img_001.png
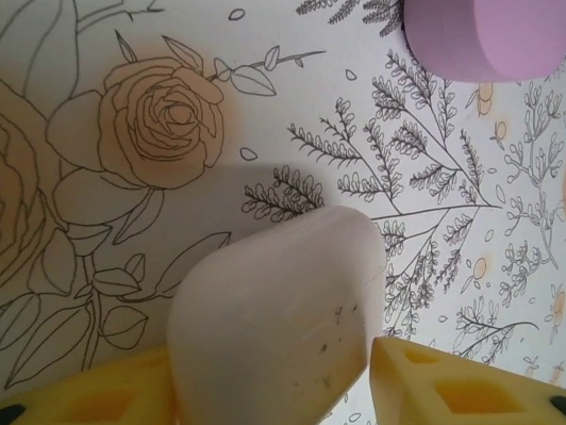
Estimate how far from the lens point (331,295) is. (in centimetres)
7.7 cm
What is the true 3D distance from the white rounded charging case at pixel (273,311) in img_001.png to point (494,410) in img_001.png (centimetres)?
3.9 cm
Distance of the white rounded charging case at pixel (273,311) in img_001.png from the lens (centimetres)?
6.6 cm
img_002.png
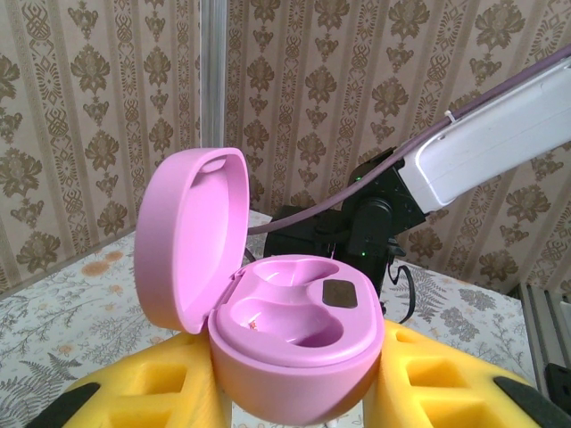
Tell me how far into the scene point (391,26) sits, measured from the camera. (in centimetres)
60.8 cm
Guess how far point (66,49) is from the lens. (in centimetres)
51.0 cm
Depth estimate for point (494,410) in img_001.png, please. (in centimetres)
6.7 cm
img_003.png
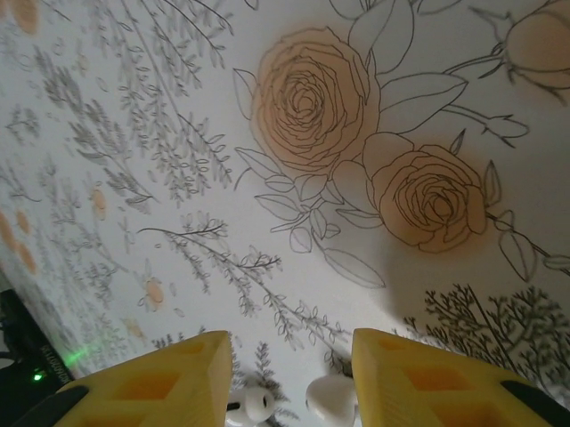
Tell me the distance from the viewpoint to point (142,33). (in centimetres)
12.9 cm
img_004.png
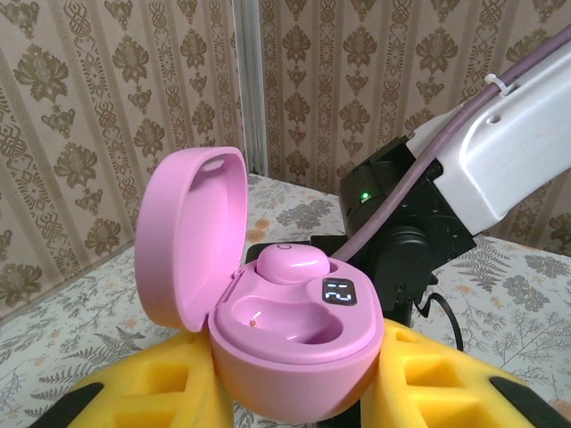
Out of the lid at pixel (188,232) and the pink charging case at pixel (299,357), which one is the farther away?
the lid
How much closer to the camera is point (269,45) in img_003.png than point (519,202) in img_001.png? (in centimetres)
8.0 cm
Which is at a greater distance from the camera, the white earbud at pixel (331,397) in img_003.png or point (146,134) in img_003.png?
point (146,134) in img_003.png
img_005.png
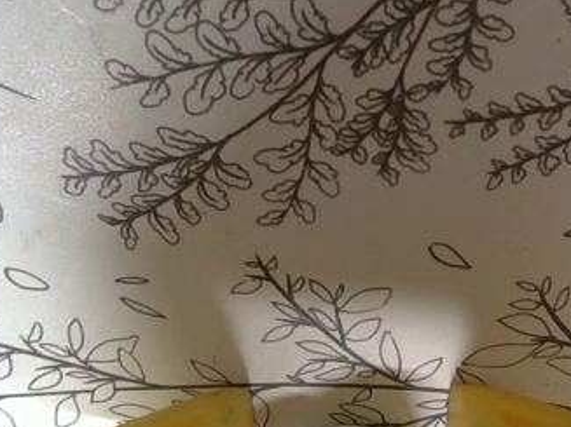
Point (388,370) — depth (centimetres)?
8.9 cm
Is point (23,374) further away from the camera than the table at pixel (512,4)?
yes
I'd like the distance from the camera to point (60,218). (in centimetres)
7.9 cm
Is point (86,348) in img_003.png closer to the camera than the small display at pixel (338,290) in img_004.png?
no
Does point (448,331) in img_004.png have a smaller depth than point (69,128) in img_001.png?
no
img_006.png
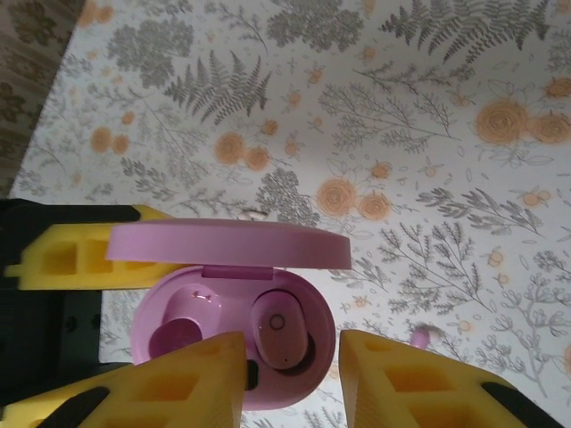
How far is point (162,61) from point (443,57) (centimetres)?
36.3 cm
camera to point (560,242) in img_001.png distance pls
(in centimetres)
21.3 cm
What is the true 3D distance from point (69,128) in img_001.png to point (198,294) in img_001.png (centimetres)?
3.8 cm
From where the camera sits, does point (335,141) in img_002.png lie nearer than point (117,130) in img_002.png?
no
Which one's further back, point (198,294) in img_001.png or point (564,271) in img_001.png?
point (564,271) in img_001.png
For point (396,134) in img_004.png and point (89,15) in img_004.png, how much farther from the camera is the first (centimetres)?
19.6 cm
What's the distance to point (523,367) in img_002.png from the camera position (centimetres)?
48.5 cm
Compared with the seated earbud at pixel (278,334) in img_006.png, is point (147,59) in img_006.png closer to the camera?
no
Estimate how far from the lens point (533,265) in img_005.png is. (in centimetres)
7.8 cm
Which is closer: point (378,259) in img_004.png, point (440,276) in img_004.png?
point (378,259) in img_004.png
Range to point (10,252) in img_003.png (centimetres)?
31.4 cm
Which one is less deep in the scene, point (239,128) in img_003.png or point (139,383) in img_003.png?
point (139,383) in img_003.png
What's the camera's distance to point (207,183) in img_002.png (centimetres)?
9.5 cm
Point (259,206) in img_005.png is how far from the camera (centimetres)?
7.6 cm
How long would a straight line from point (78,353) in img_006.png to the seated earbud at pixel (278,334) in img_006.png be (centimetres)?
9.2 cm
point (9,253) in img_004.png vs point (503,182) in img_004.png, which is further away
point (9,253) in img_004.png
